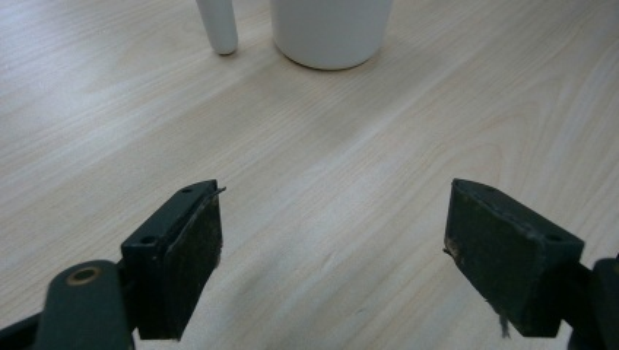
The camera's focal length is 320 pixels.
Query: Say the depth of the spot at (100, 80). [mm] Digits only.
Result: 181
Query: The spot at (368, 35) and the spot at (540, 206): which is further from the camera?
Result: spot at (368, 35)
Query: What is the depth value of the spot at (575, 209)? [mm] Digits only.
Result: 143
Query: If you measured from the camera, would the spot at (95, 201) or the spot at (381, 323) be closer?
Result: spot at (381, 323)
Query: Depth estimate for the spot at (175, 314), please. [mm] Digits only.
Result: 66
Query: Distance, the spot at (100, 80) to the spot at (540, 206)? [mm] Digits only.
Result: 239
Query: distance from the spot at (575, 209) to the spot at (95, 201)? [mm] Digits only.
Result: 215
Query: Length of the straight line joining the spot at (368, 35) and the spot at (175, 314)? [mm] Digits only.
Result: 167
